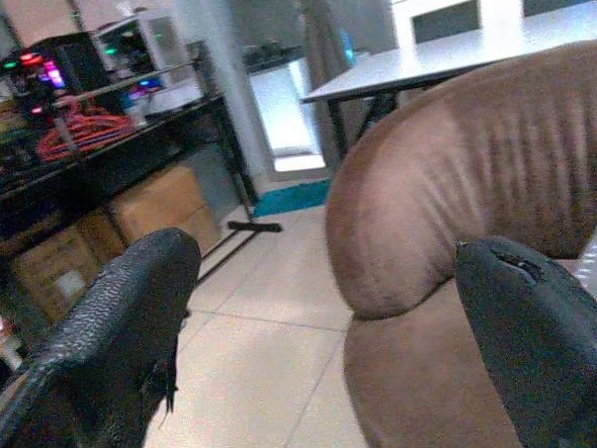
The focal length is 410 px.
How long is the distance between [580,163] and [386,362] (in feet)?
1.641

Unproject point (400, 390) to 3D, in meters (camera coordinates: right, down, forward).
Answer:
(0.158, 0.258, 0.642)

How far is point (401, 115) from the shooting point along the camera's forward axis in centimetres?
85.3

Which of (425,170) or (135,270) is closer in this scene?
(135,270)

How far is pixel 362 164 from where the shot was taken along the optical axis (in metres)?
0.794

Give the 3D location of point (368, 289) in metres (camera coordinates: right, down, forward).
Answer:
(0.129, 0.119, 0.756)

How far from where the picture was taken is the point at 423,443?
0.569 meters

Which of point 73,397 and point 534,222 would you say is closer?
point 73,397

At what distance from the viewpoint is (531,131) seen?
0.776 meters

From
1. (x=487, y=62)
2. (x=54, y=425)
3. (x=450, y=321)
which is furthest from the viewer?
(x=487, y=62)

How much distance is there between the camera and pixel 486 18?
1.434 metres

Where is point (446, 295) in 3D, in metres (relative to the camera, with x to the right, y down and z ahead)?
(0.289, 0.139, 0.805)

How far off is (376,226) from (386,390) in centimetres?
27.6

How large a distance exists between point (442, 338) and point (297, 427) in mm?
583

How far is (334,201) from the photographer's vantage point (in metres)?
0.783

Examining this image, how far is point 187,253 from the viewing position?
9.7 cm

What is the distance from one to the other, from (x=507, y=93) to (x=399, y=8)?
0.921 m

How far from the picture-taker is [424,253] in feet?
2.600

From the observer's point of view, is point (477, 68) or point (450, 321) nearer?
point (450, 321)

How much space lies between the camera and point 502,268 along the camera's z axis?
0.272ft

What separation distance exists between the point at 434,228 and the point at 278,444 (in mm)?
695

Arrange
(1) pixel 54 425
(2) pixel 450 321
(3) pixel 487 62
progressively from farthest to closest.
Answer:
(3) pixel 487 62, (2) pixel 450 321, (1) pixel 54 425

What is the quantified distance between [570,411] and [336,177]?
76.4 cm
